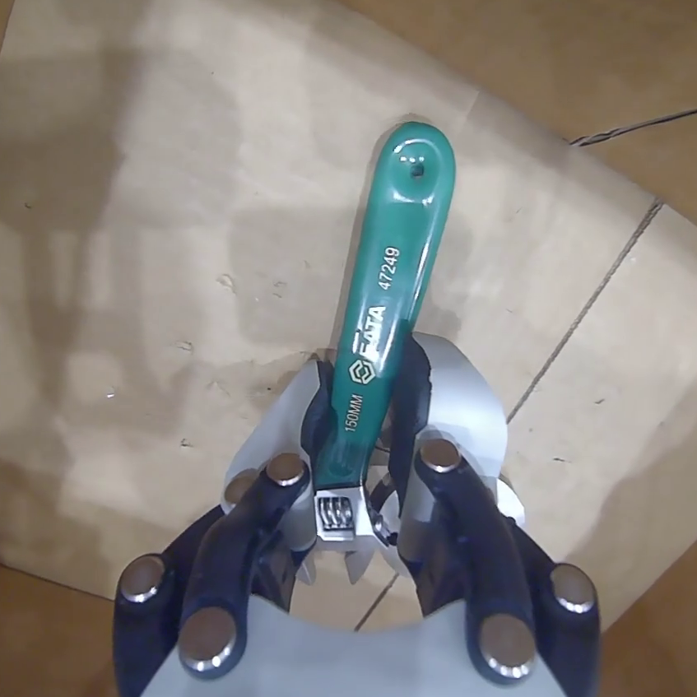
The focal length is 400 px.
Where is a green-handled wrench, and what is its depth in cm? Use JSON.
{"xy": [413, 181], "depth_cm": 10.0}
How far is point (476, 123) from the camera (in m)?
0.104
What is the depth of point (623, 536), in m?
0.158
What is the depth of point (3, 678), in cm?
11.8
